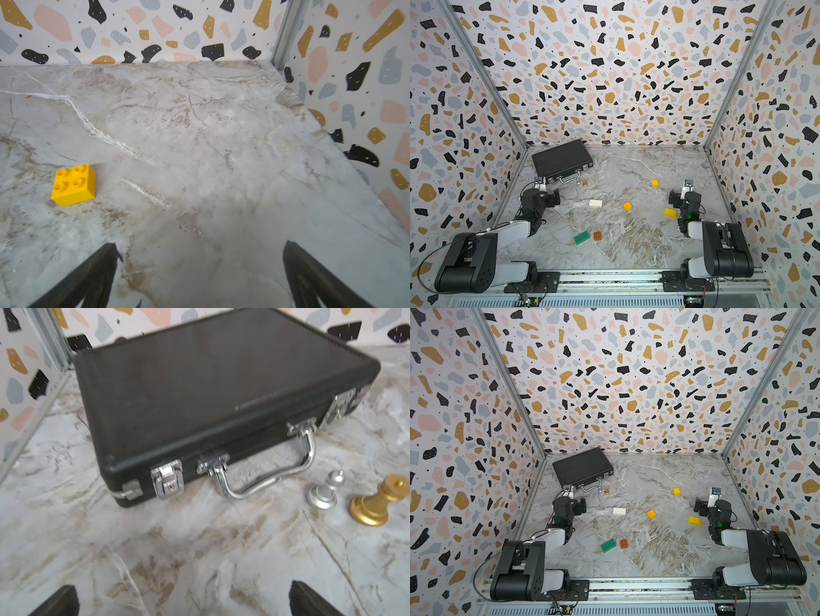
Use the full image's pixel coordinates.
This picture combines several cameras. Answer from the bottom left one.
I want to know how far the flat black briefcase at (212, 389) is from the camera. (in cm) Number only.
Answer:
21.1
Judging by the image, how wide do you think the flat black briefcase at (212, 389) is (cm)? Number only.
Answer:
29.1
Please report the distance between the lens and the silver chess pawn at (325, 493). (in cm) Number only.
Answer:
19.5
